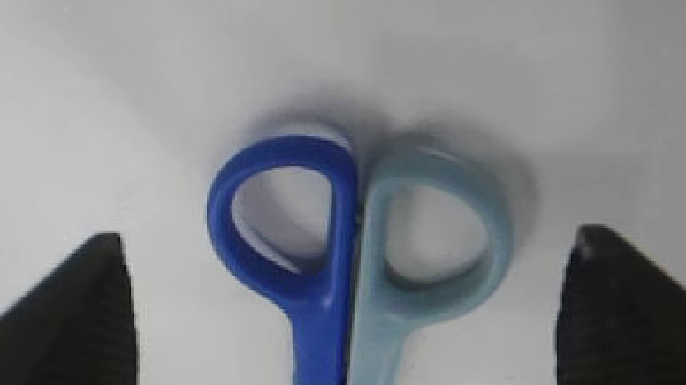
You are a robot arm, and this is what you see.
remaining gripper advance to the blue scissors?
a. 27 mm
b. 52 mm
a
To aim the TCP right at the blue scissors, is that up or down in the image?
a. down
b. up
a
